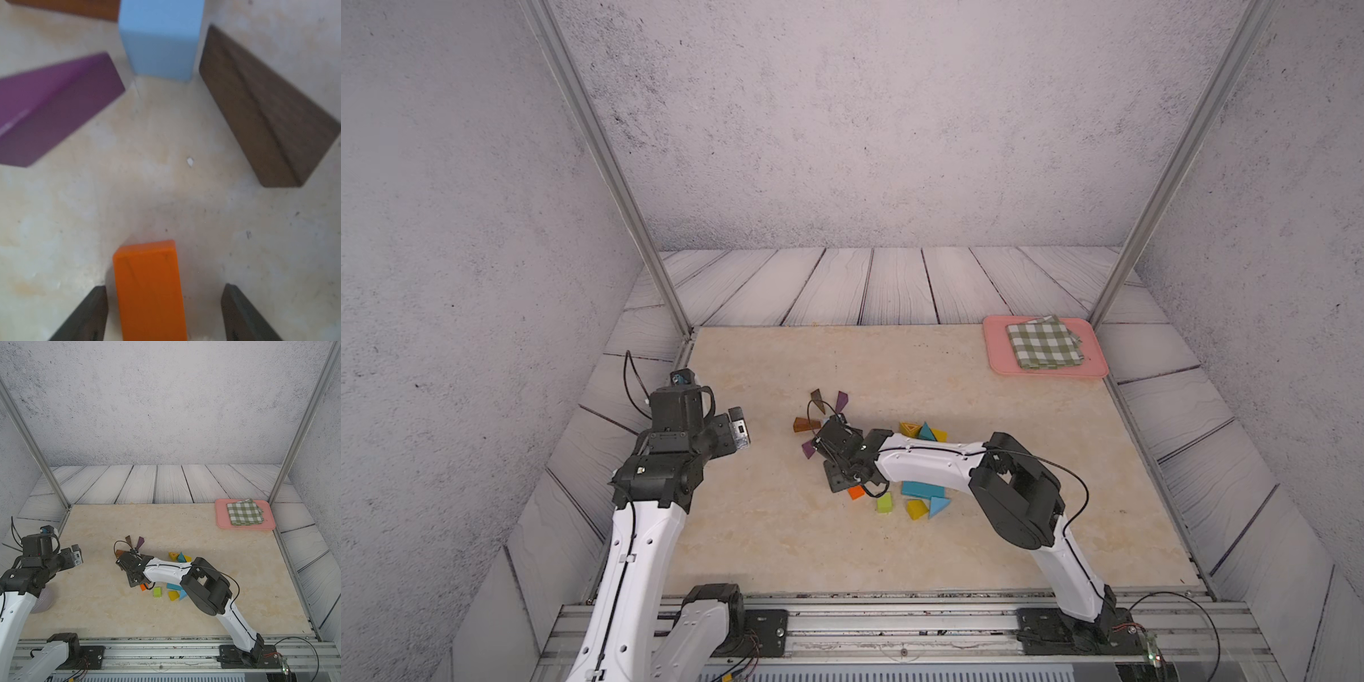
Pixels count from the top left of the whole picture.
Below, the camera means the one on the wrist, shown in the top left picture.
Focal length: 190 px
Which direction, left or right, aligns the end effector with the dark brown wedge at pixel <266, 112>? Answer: right
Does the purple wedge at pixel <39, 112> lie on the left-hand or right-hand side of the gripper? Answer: left
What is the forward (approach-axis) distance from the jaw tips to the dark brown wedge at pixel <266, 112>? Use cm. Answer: 0.9
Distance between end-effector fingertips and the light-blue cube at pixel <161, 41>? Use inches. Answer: 4.0
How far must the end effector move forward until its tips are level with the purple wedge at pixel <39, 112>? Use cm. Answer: 1.6
